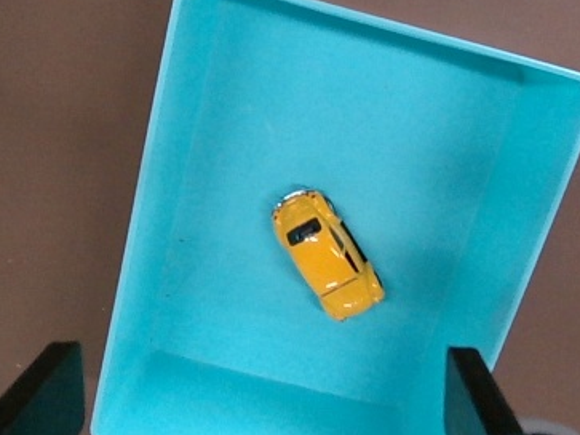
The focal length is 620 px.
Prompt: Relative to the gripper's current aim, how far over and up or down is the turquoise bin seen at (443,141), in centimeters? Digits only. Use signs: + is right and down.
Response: +11.0, -2.2

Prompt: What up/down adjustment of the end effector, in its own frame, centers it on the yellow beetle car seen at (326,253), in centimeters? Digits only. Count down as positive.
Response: +5.6

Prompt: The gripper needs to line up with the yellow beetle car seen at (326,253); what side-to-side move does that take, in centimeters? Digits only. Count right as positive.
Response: +2.5

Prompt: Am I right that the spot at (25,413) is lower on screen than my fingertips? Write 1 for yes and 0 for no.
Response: 1

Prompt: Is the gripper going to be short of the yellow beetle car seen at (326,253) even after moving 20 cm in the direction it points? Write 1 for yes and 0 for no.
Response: 1

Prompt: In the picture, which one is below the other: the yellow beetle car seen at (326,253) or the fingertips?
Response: the fingertips

